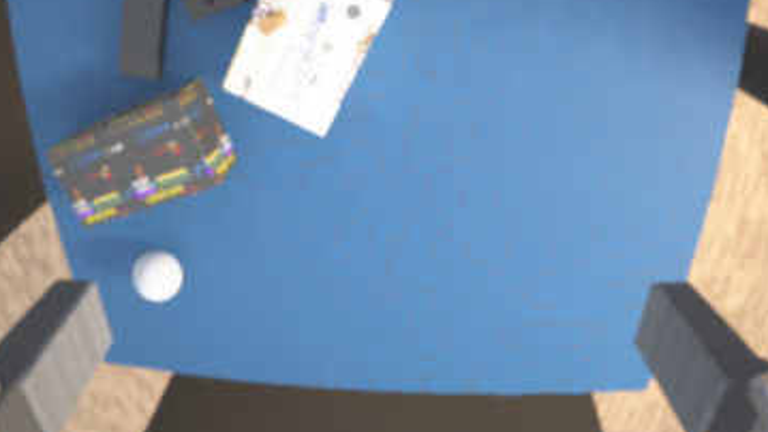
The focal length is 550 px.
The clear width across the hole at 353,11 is 0.9 centimeters.
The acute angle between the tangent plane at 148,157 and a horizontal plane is 0°.
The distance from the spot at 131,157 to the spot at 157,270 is 9.9 centimeters.
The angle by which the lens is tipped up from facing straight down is 29°.
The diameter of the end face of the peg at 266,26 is 1.0 centimeters.
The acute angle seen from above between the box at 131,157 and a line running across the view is 18°.
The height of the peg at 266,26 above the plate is 2.5 centimeters.
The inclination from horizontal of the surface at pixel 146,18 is 0°.
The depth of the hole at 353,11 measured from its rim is 0.9 centimeters.
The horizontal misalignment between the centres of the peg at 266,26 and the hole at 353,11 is 3.9 centimeters.
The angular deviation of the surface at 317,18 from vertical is 90°.
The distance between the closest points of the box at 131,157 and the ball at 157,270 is 4.4 centimeters.
